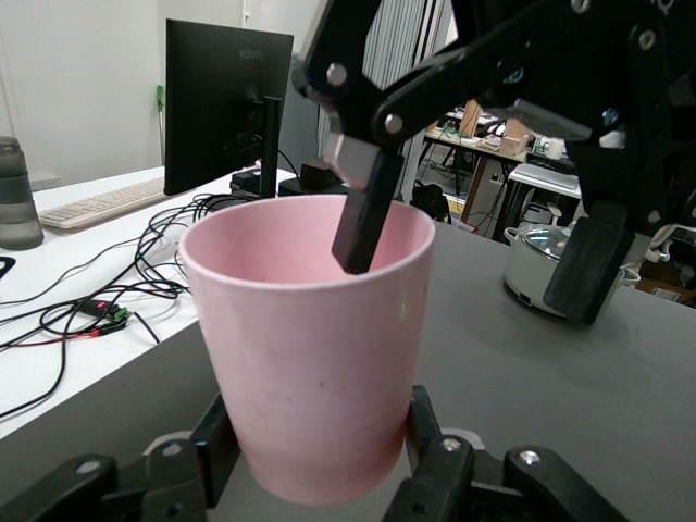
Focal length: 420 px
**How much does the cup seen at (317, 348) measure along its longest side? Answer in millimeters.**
97mm

